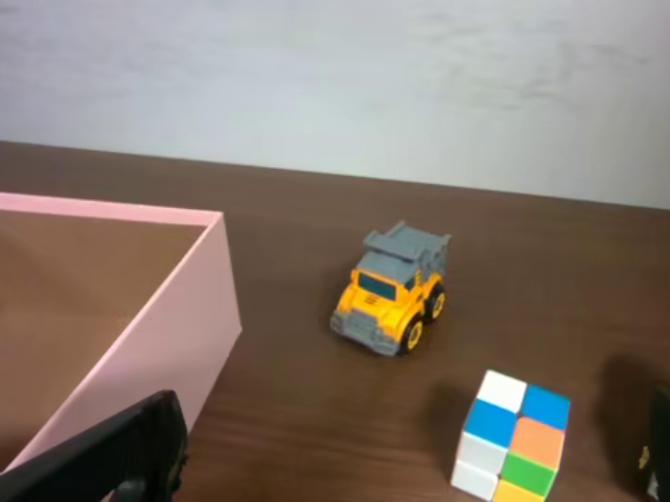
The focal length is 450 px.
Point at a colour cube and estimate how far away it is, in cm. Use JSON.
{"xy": [514, 426], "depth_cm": 23.8}
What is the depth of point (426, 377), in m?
0.328
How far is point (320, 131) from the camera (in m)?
0.622
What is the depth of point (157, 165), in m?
0.611
